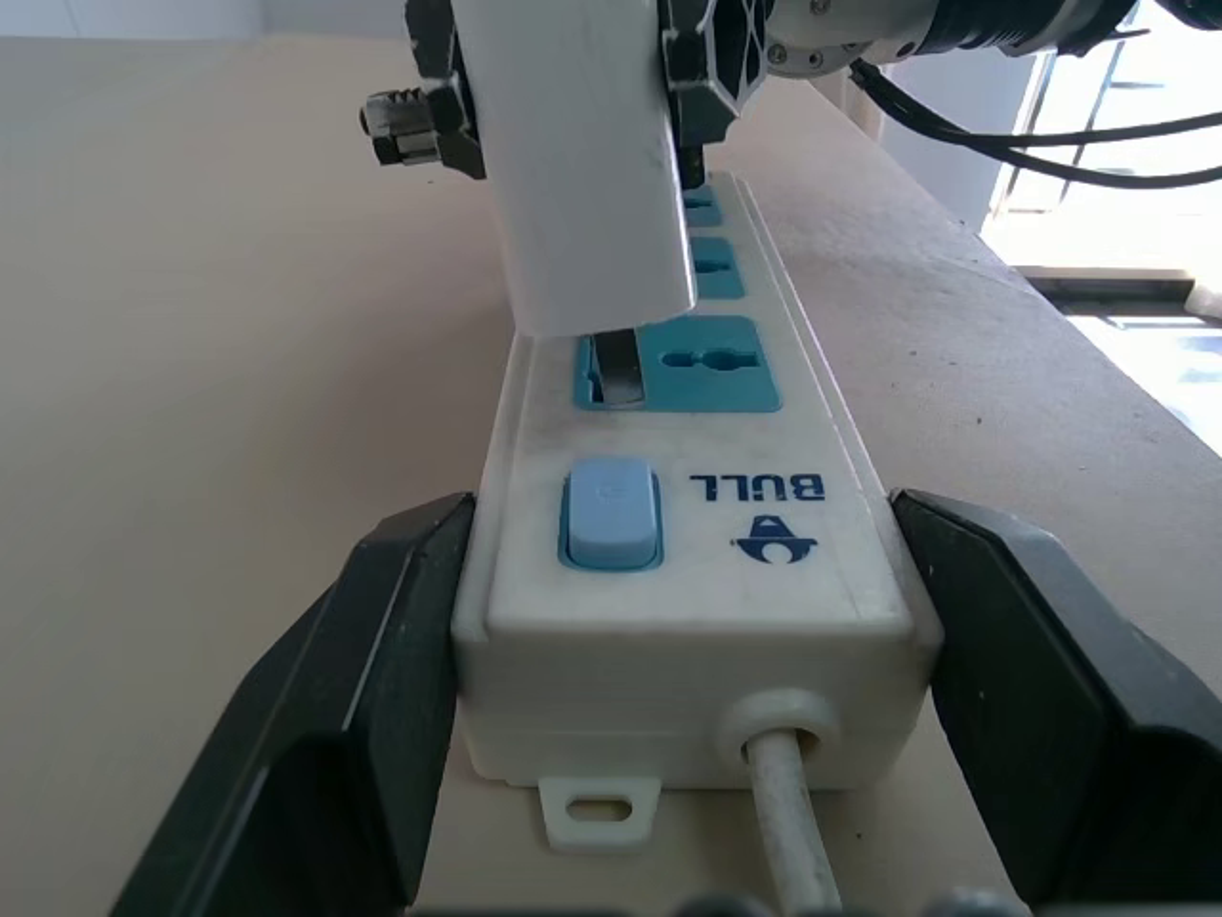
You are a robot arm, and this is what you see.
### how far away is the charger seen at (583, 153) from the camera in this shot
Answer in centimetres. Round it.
8 centimetres

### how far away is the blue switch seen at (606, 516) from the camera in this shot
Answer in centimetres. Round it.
9 centimetres

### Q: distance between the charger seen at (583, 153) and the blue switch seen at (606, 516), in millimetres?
42 millimetres

